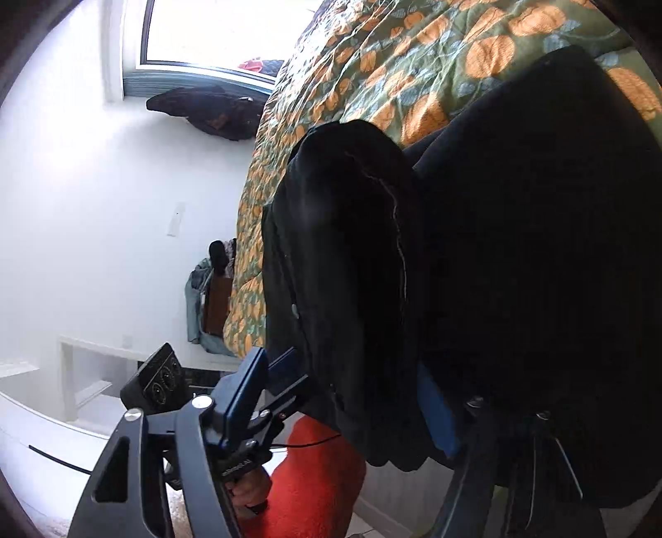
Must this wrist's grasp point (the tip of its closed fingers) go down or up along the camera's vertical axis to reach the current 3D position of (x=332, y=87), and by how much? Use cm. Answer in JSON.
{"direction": "up", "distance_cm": 36.2}

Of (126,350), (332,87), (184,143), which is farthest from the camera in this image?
(184,143)

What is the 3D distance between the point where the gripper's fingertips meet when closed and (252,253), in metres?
0.513

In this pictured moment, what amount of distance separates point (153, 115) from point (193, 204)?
1230 mm

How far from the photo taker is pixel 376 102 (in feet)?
0.634

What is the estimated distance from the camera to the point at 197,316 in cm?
166.2

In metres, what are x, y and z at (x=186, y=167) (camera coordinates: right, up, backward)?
(-1.381, 1.105, -1.902)

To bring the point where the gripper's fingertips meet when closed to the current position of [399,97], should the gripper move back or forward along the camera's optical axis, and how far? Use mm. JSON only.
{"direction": "forward", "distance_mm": 31}

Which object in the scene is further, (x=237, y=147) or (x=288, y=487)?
(x=237, y=147)

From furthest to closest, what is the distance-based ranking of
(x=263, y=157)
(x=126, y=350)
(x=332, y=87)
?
(x=126, y=350), (x=263, y=157), (x=332, y=87)

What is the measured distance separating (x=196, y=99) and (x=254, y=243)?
2.285 meters

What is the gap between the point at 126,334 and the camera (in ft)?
4.949

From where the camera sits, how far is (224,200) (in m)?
2.078

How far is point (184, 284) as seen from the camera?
6.031 ft

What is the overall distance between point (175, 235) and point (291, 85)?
5.419 ft

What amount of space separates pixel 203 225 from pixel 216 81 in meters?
1.567

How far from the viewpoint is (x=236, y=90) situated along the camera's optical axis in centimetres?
186.9

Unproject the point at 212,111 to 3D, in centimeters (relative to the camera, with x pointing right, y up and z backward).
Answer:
(-115.6, 165.4, -180.5)

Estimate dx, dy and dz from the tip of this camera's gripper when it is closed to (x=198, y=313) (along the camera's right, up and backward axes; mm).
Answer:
(-988, -168, -1529)

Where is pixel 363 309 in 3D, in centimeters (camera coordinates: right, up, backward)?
(1.1, -0.9, -9.7)

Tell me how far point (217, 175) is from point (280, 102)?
5.215 feet

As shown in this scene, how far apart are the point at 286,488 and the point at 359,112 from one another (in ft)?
1.839

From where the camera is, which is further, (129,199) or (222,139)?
(222,139)

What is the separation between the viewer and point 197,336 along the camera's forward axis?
1.693 metres

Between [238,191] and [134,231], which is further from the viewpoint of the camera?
[238,191]

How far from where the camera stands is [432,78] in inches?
5.21

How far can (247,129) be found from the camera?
2.116 m
